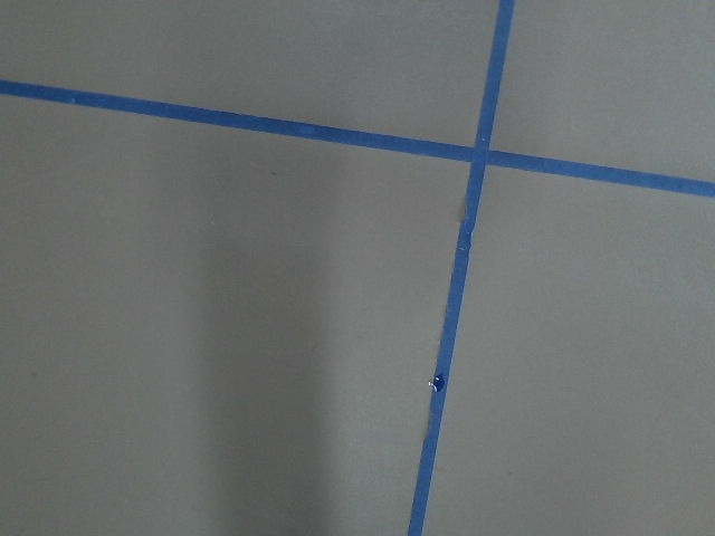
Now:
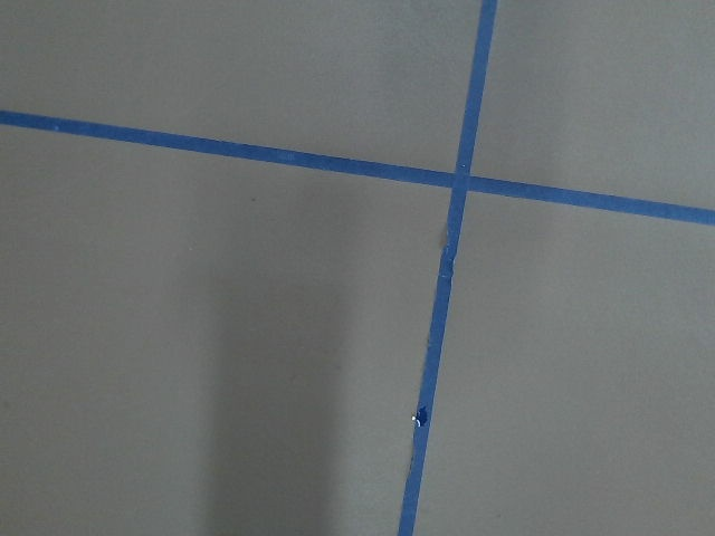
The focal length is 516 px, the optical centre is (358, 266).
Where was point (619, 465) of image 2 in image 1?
[624, 426]
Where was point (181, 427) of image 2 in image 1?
[208, 393]
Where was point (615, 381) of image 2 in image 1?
[623, 348]
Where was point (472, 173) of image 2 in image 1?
[491, 147]
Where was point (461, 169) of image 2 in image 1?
[481, 143]
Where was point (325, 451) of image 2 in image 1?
[346, 415]
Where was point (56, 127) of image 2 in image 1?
[73, 100]
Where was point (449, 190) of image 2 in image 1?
[468, 164]
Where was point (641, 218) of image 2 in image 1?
[654, 192]
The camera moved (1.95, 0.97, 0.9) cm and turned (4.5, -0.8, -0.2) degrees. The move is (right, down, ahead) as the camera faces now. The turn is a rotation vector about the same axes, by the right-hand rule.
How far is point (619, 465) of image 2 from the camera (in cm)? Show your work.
Same point in image 1: (624, 426)
Lens distortion: small
With the camera's turn undone = (624, 426) rotated by (-4.5, 0.8, 0.2) degrees = (640, 474)
Disparity in x = 640 - 619 = 21 px
Pixels from centre = 640 - 358 = 282 px
Depth = (focal length × move right - pixels from centre × move ahead) / disparity = (516 × 1.95 - 282 × 0.9) / 21 = (1006.2 - 253.8) / 21 = 752.4 / 21 = 35.8 cm
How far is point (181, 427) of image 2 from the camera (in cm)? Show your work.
Same point in image 1: (208, 393)
Lens distortion: small
With the camera's turn undone = (208, 393) rotated by (-4.5, 0.8, 0.2) degrees = (212, 436)
Disparity in x = 212 - 181 = 31 px
Pixels from centre = 212 - 358 = -146 px
Depth = (focal length × move right - pixels from centre × move ahead) / disparity = (516 × 1.95 - (-146) × 0.9) / 31 = (1006.2 - (-131.4)) / 31 = 1137.6 / 31 = 36.7 cm
